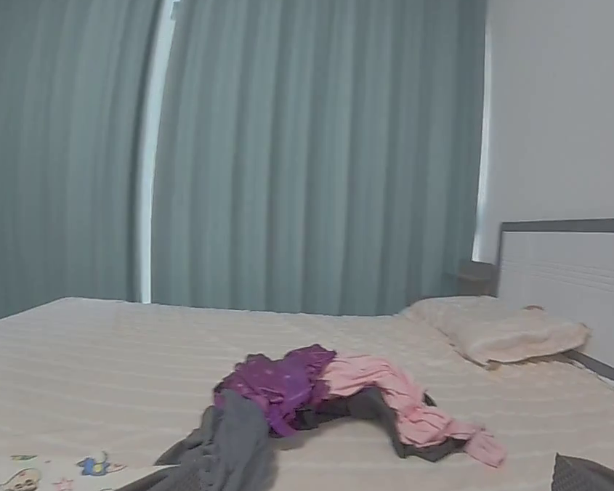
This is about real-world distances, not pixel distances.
The distance from the spot at <163, 314> to the spot at <468, 412> is 4 feet.
The distance from the spot at <313, 310> to the spot at <74, 295> is 4 feet.
The distance from the spot at <405, 10> to the spot at <94, 104> is 6 feet.
The depth at the spot at <272, 162> is 6 feet.
